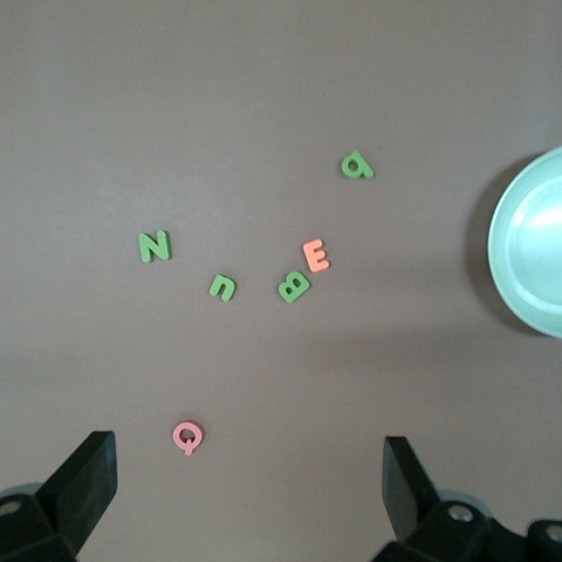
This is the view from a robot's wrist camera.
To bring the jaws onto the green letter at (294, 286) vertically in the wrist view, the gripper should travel 0.033 m up.
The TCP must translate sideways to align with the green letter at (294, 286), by 0.027 m to the right.
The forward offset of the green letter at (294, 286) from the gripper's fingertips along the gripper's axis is 0.331 m.
